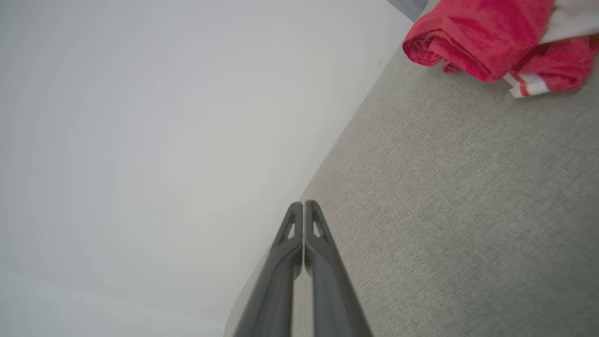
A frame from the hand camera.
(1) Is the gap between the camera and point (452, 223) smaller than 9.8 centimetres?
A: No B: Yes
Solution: A
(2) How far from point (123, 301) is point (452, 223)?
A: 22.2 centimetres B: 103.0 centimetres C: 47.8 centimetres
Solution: B
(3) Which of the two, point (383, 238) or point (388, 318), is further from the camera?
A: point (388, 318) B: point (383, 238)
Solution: B
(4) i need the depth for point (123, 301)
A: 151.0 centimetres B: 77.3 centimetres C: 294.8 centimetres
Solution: B
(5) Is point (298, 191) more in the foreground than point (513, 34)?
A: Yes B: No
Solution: B
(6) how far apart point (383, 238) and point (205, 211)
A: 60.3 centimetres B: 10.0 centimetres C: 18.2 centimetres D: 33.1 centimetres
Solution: A
